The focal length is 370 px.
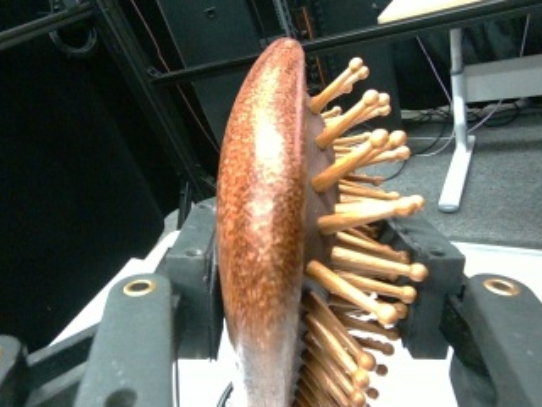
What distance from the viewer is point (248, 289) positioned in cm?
6.4

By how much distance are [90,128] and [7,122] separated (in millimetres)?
284

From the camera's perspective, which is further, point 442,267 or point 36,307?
point 36,307

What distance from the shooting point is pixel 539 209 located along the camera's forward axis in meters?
1.26

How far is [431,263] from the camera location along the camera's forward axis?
7.6 centimetres

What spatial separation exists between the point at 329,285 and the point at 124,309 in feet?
0.13

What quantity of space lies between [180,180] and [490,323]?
5.224 ft

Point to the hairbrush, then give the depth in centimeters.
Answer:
(261,223), 6.3 centimeters

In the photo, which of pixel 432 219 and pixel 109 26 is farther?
pixel 432 219

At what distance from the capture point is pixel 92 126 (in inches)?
52.31

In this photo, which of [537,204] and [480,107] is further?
[480,107]

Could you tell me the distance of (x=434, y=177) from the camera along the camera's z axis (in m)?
1.58

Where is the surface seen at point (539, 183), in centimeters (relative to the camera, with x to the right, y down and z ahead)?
(98.3, -7.2, 134.5)

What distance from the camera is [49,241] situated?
1.22 meters

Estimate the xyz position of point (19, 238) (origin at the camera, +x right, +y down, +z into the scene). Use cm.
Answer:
(-78.4, 10.8, 113.5)

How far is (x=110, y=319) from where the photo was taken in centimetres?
6.1

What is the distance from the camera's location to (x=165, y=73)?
51.89 inches

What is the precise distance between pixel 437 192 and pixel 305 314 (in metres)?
1.57
